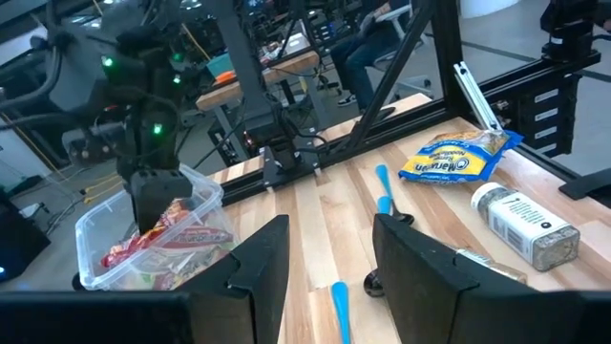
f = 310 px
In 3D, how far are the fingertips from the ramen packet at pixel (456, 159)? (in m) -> Roughly 0.402 m.
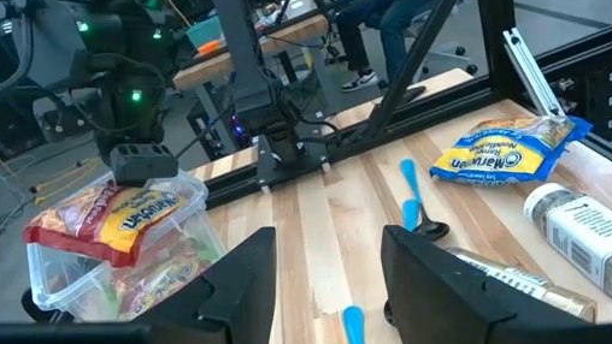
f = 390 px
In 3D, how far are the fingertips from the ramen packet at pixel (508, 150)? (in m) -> Roughly 0.405 m.
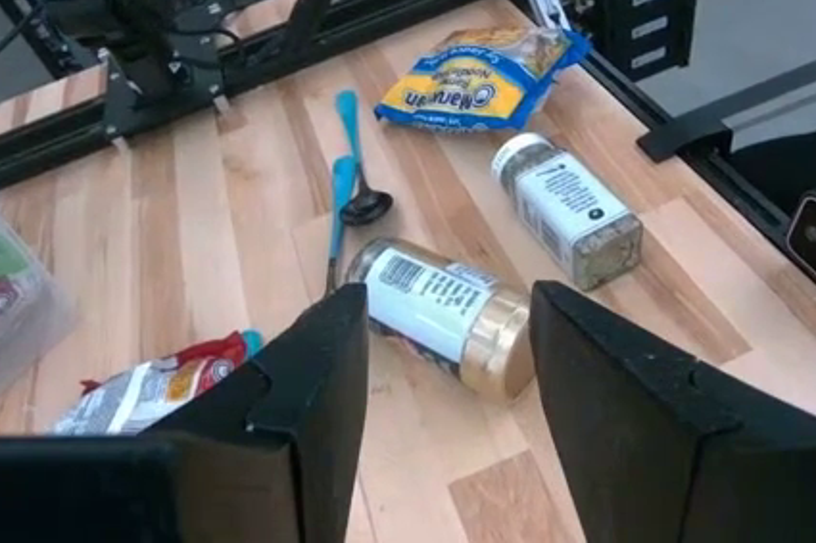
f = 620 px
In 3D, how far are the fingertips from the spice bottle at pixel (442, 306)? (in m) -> Roughly 0.222 m.
